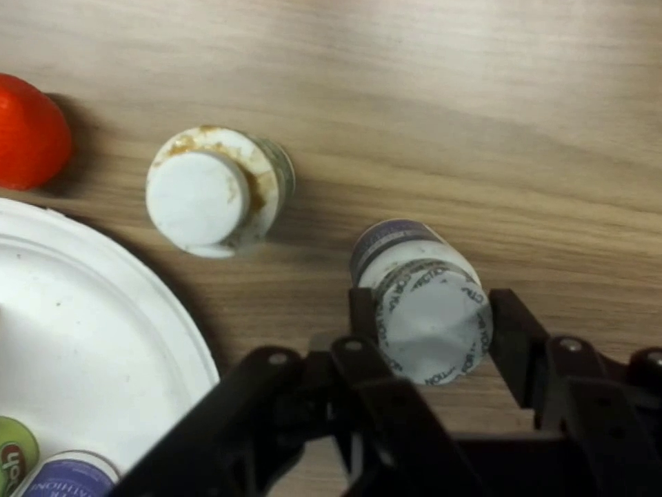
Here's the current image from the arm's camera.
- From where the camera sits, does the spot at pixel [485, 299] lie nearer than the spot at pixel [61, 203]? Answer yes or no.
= Yes.
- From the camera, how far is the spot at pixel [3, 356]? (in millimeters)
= 251
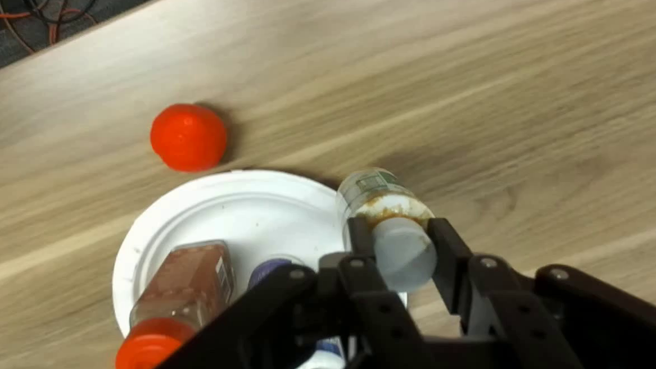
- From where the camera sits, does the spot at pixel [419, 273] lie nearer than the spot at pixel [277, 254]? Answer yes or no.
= Yes.
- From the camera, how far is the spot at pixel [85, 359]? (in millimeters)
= 343
